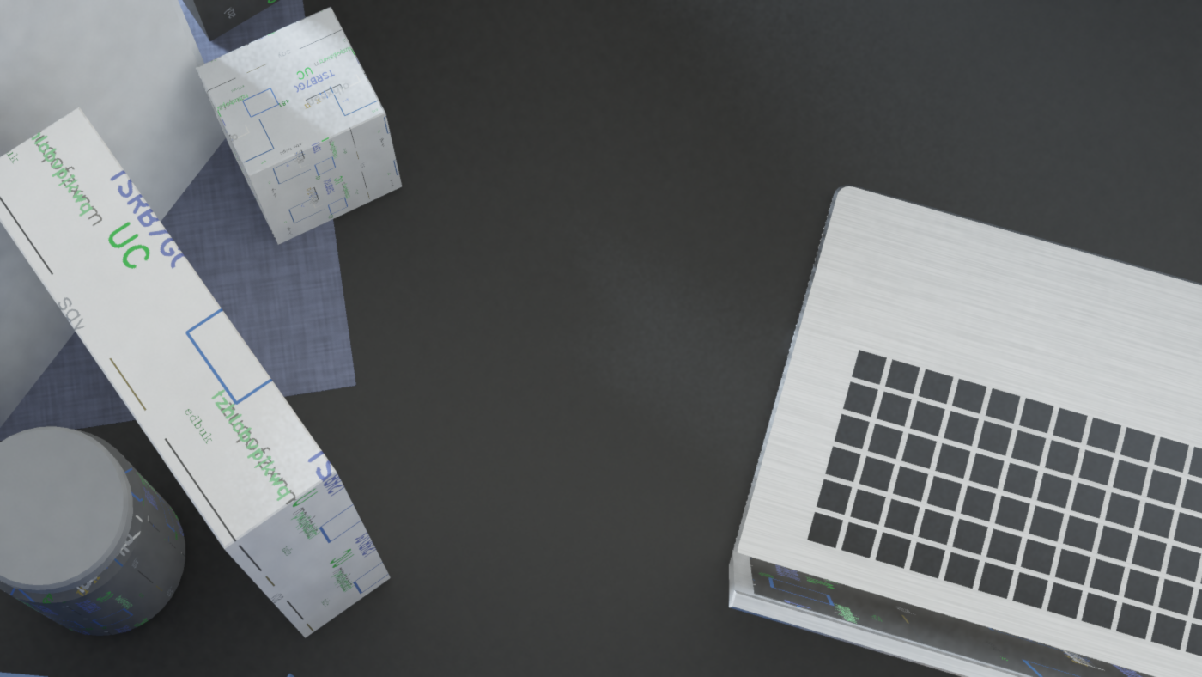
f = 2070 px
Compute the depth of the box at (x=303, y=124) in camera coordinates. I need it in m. 1.069 m
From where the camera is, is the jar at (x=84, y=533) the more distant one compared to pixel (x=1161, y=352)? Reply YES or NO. NO
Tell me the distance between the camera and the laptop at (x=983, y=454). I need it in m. 1.131 m
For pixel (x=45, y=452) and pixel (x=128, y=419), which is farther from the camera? Pixel (x=128, y=419)
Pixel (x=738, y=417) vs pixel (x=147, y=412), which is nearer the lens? Pixel (x=147, y=412)
